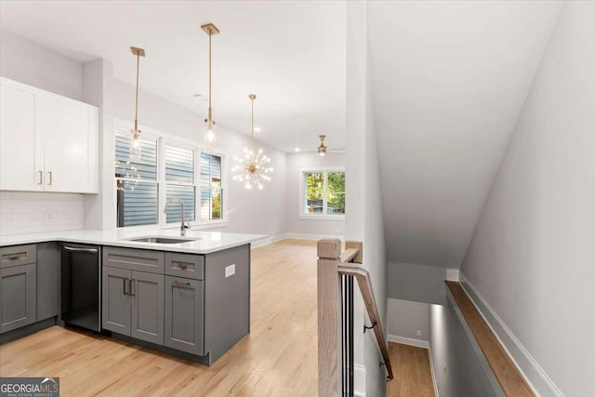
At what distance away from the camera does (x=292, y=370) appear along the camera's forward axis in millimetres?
2264

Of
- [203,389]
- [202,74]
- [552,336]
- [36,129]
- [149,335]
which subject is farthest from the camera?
[202,74]

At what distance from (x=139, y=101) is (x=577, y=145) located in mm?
5087

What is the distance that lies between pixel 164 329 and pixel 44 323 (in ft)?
5.15

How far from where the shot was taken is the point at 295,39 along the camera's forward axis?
9.96ft

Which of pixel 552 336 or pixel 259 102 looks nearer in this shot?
pixel 552 336

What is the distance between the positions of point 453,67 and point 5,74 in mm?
4322

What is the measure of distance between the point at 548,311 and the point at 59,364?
3.52 metres

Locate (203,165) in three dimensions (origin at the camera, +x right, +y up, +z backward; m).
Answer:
(-1.99, 0.71, -5.98)

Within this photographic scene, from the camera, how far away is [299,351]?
8.31 ft

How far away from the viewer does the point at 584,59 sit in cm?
140

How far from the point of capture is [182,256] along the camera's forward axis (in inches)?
90.5

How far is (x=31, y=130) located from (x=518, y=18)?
4.32 meters

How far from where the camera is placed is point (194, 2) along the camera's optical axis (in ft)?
8.21

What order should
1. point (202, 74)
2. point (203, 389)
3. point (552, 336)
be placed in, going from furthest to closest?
point (202, 74), point (203, 389), point (552, 336)

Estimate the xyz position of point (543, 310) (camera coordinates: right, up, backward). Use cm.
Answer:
(152, -69, -175)

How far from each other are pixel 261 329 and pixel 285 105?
3.63 m

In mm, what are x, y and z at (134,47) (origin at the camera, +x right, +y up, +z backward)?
(-1880, 1735, -3266)

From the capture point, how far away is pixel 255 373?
2.21 metres

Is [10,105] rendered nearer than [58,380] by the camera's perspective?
No

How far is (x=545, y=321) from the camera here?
5.67ft

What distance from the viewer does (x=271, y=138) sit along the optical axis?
7457mm
